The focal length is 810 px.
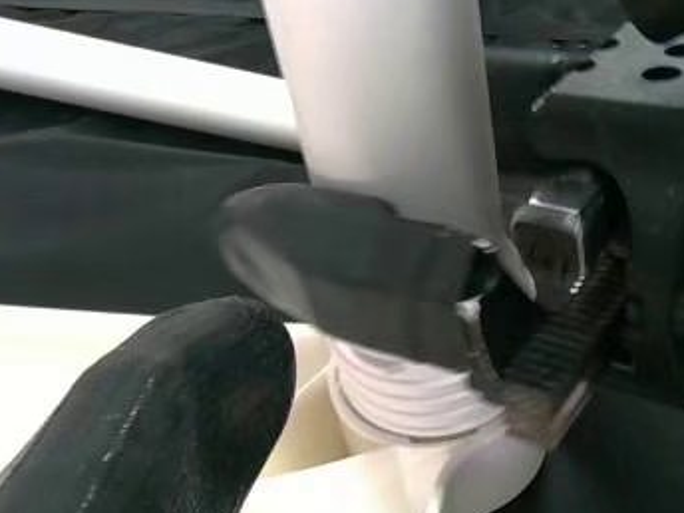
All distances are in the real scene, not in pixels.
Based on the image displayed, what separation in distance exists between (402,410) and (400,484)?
0.061 ft

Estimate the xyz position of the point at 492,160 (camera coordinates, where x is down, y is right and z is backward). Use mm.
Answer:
(-16, 25, -134)

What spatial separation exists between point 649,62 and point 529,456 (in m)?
0.095

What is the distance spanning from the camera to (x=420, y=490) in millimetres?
163

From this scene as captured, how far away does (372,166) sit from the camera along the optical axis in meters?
0.128

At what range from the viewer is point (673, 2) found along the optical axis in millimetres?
92

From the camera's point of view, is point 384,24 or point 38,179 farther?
point 38,179

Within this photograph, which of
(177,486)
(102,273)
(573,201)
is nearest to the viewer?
(177,486)

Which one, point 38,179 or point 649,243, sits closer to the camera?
point 649,243

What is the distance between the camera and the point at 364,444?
0.559 ft

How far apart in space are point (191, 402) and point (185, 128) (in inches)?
9.65

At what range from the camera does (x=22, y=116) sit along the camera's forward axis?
33.6 cm

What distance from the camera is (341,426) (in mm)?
177

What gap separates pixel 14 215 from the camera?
289mm

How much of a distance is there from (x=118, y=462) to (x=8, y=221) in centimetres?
24.3

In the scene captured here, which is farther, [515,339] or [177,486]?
[515,339]

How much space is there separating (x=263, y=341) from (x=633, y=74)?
66 mm

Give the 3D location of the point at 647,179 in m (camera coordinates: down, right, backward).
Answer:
(-0.011, 0.043, -0.109)

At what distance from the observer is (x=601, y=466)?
19.1 centimetres

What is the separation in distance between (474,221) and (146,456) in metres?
0.080

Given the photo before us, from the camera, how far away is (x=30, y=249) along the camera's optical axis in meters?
0.274

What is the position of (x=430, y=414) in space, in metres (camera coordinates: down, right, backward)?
(0.031, 0.018, -0.157)

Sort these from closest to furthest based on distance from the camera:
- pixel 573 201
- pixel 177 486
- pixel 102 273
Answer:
pixel 177 486, pixel 573 201, pixel 102 273
